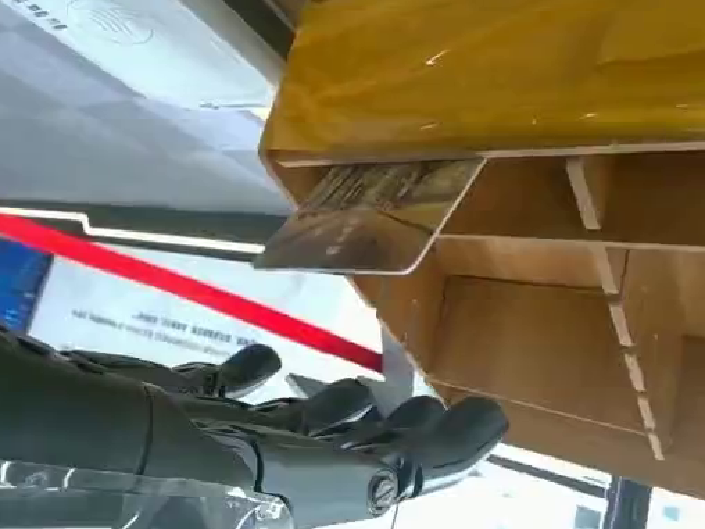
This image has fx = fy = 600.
How far away from the viewer does the point at (576, 488) sit? Give it in centimetres. Answer: Roughly 319.2cm.
Depth comparison between the point at (651, 338) and the wooden divided tray at (615, 45): which is farther? Answer: The point at (651, 338) sits farther back.
If you measured straight from the wooden divided tray at (615, 45) to the brownish-gold card at (368, 218) with a ruler, what would you get? Give it in centimetres. Answer: Best guess: 6.7cm.
How far from the camera would you say the brownish-gold card at (368, 218) is? Give it in centimetres. Answer: Depth: 15.0cm.
What's the depth of the point at (398, 124) in this frame? Give it in centimetres. Answer: The point at (398, 124) sits about 16.0cm away.
Depth reading at the point at (530, 357)? Give it in centimetres. Answer: Looks like 24.6cm.
checking depth order, the point at (622, 286) or the point at (680, 346) nearer the camera? Answer: The point at (622, 286) is closest.
Work out how far the point at (561, 511) is from the camera's viewpoint. Give it in centimetres. Answer: It's roughly 320.4cm from the lens.
